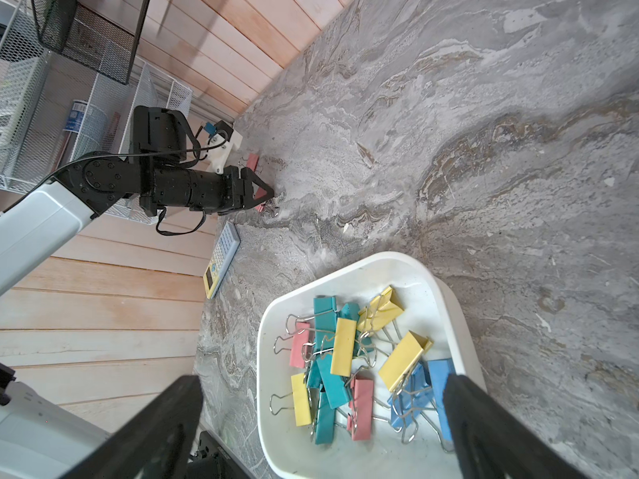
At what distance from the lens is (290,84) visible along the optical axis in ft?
1.893

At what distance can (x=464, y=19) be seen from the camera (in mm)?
285

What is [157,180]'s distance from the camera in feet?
1.222

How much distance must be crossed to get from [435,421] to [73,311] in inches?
29.23

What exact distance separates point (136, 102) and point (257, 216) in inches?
15.11

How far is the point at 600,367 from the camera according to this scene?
0.167m

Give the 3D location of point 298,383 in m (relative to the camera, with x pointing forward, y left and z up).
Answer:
(0.331, 0.026, -0.165)

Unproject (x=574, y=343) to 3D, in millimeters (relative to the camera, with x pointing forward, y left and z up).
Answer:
(177, -171, -65)

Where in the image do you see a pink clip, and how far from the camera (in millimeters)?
[260, 193], 502 millimeters

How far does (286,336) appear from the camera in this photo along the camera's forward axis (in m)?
0.345

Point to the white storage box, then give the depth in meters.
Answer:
[366, 276], 0.259 meters

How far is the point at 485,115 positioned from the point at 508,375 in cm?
21.3

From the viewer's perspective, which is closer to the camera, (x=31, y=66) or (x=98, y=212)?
(x=98, y=212)

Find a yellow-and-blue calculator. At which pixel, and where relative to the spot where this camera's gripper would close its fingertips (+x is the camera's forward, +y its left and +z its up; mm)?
(222,259), offset (529, 227, 7)

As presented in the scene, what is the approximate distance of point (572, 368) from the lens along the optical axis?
0.576ft

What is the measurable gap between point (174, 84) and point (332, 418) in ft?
2.507

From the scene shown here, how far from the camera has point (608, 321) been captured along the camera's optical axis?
16.8 centimetres

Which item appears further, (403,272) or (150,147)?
(150,147)

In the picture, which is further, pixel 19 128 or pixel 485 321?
pixel 19 128

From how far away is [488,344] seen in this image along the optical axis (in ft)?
0.701
